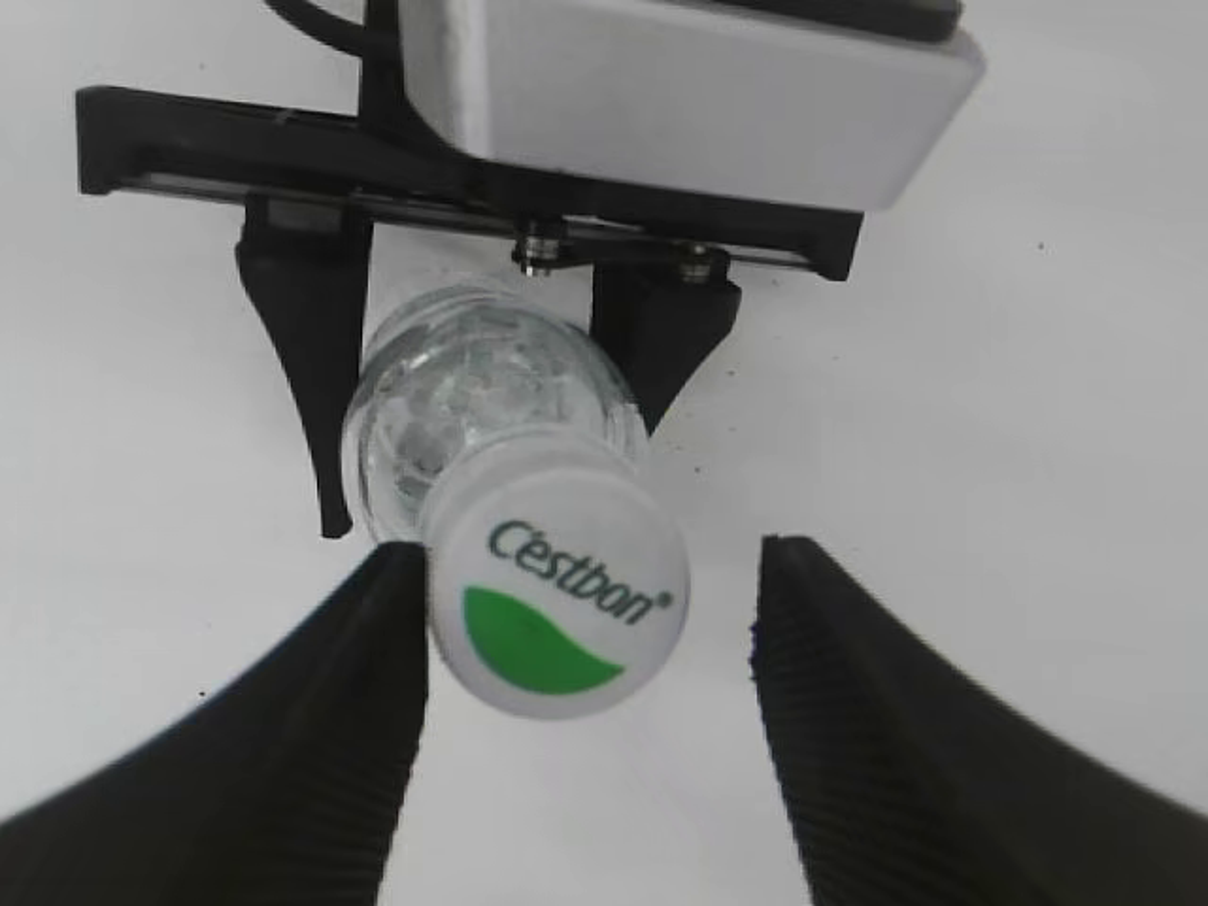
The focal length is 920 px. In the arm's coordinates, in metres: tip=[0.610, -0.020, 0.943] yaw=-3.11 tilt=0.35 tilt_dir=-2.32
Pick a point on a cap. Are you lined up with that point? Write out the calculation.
Cap: pixel (561, 595)
Going straight down, the gripper lands at: (599, 612)
Error right in the picture ≈ -0.010 m
Error up in the picture ≈ 0.011 m
Picture right, in the arm's axes = (cos(yaw), sin(yaw)) = (cos(-3.11), sin(-3.11)) = (-1.000, -0.032)
Picture up, in the arm's axes = (-sin(yaw), cos(yaw)) = (0.032, -1.000)
Move = error right × picture right + error up × picture up = -0.010 × (-1.000, -0.032) + 0.011 × (0.032, -1.000) = (0.010, -0.011) m
Target = tip + move = (0.610, -0.020) + (0.010, -0.011) = (0.620, -0.031) m
Length of the move = √(0.010² + (-0.011)²) = 0.015 m
Lined up (within 0.02 m)? 0.015 < 0.02, so yes
